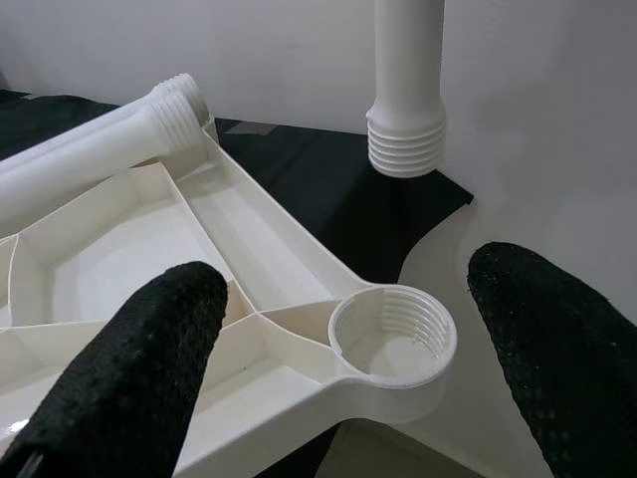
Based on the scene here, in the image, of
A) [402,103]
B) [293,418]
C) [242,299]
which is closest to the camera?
[293,418]

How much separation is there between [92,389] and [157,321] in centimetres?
1.5

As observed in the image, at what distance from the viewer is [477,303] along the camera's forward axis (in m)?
0.097

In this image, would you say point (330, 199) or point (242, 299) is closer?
point (242, 299)

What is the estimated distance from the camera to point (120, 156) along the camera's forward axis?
340 millimetres

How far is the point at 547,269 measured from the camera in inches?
3.08

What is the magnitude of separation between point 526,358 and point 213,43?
49.3 centimetres

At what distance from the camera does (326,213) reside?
1.030ft

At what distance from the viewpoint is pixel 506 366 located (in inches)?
3.35

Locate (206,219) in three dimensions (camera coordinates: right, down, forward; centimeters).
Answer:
(-9.0, -1.6, 32.0)

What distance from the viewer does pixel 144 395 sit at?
63 millimetres

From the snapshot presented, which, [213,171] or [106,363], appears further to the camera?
[213,171]

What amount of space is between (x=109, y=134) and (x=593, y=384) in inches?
14.55

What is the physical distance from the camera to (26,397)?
0.205 metres

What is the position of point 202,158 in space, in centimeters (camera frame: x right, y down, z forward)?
(-11.2, -7.7, 38.2)

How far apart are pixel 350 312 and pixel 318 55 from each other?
310mm

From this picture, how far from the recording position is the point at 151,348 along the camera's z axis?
0.066 metres

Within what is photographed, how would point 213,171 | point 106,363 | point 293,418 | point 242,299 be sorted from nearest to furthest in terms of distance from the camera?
point 106,363
point 293,418
point 242,299
point 213,171

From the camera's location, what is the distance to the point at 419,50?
0.267m

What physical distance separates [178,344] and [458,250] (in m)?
0.427

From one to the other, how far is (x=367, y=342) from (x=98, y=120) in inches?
12.26

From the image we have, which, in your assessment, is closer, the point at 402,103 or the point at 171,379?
the point at 171,379

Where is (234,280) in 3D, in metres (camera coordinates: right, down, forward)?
(-0.048, 0.022, 0.223)
